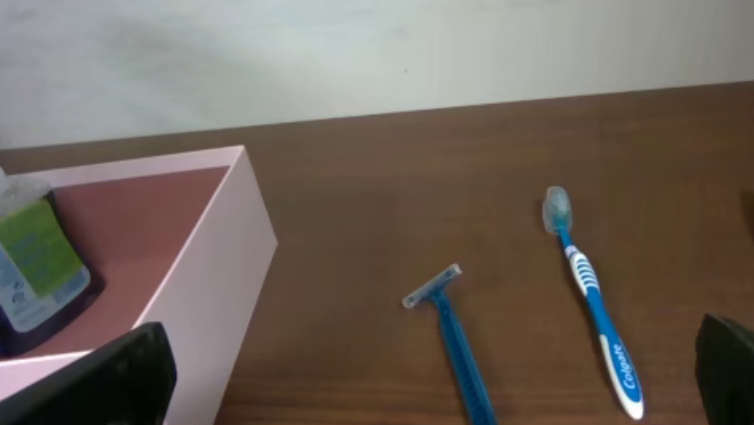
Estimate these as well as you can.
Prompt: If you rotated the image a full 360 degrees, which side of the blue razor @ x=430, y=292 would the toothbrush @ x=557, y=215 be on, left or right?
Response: right

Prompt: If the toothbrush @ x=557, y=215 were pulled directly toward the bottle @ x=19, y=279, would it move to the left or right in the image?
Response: left

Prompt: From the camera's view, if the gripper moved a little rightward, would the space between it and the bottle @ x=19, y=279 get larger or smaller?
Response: larger

